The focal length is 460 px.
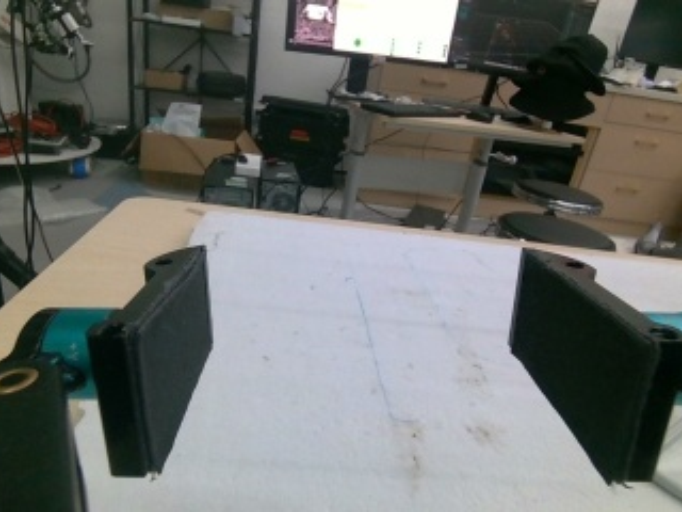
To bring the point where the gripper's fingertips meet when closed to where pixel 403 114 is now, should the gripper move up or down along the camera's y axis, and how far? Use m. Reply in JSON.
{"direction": "up", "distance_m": 0.452}

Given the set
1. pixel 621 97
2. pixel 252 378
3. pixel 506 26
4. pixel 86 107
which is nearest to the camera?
pixel 252 378

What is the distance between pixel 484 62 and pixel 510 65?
107 millimetres

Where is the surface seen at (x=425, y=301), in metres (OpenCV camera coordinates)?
(0.061, 0.034, 0.342)

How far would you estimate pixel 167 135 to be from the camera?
240.5cm

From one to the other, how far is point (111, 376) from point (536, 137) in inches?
68.67

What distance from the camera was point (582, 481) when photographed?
0.692 ft

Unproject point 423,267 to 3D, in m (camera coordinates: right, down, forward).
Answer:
(0.069, 0.010, 0.398)

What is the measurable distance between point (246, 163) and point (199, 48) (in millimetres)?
1752

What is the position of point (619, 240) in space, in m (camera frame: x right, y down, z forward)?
(1.685, -0.097, 2.885)

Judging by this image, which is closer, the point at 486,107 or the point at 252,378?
the point at 252,378

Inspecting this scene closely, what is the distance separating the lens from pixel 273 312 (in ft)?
0.981

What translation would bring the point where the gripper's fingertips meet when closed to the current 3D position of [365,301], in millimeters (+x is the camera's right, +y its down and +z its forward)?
(13, 25, 215)

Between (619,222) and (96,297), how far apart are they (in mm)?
3260

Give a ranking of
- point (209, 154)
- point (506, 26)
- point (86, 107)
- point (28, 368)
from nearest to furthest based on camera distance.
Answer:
point (28, 368)
point (506, 26)
point (209, 154)
point (86, 107)

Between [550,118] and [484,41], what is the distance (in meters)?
0.442

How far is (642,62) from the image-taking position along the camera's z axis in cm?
284.8

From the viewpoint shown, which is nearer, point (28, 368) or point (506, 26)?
point (28, 368)

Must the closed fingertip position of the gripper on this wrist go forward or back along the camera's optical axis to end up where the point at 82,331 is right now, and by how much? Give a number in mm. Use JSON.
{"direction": "back", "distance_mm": 41}

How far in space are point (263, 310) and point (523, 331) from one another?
0.210 m

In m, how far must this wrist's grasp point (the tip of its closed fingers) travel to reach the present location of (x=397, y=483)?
0.119

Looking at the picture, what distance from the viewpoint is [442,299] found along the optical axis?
0.351m

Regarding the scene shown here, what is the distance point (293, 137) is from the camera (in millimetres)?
2644

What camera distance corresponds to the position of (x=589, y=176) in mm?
2854

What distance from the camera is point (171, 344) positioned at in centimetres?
7.9

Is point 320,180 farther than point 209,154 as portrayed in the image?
Yes

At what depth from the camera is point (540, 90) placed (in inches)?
64.82
